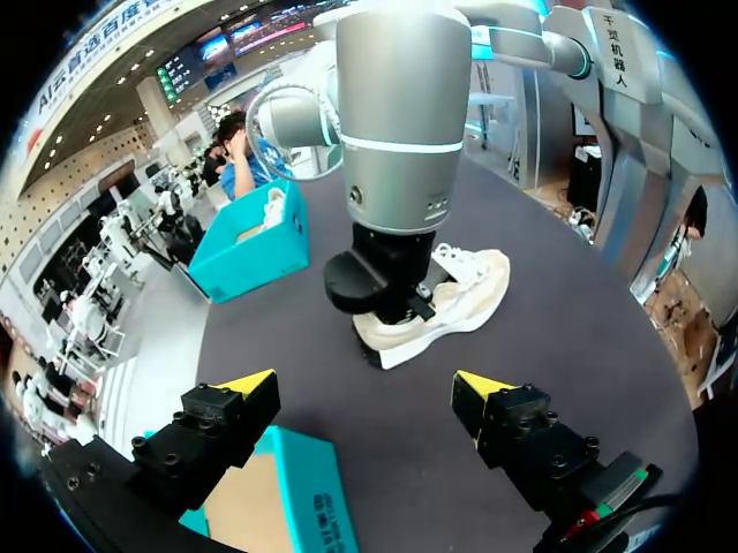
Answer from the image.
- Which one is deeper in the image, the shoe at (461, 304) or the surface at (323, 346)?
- The surface at (323, 346)
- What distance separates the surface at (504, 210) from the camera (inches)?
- 21.2 inches
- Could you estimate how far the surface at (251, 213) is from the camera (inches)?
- 31.9 inches
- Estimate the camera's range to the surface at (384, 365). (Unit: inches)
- 14.0 inches
